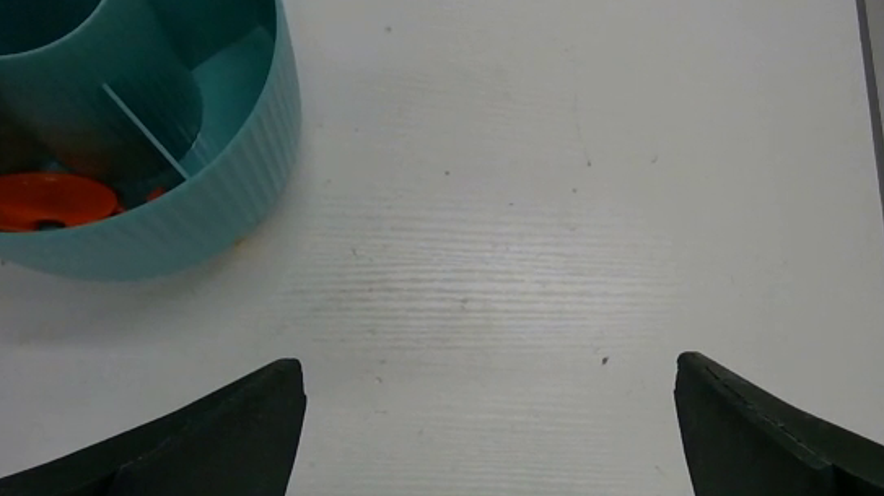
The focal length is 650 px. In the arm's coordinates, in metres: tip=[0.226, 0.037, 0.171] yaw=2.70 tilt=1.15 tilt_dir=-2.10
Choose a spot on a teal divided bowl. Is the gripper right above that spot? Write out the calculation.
Teal divided bowl: pixel (191, 90)
Going straight down, the gripper lands at: (440, 414)
Error right in the image ≈ -0.108 m
Error up in the image ≈ 0.125 m
Image right, in the arm's axes = (cos(yaw), sin(yaw)) = (cos(2.70), sin(2.70)) = (-0.904, 0.427)
Image up, in the arm's axes = (-sin(yaw), cos(yaw)) = (-0.427, -0.904)
Move = error right * image right + error up * image up = -0.108 * (-0.904, 0.427) + 0.125 * (-0.427, -0.904) = (0.044, -0.159) m
New position = tip + move = (0.226, 0.037) + (0.044, -0.159) = (0.270, -0.122) m
Distance to move = sqrt(0.044^2 + (-0.159)^2) = 0.165 m
Lined up (within 0.02 m)? 0.165 >= 0.02, so no
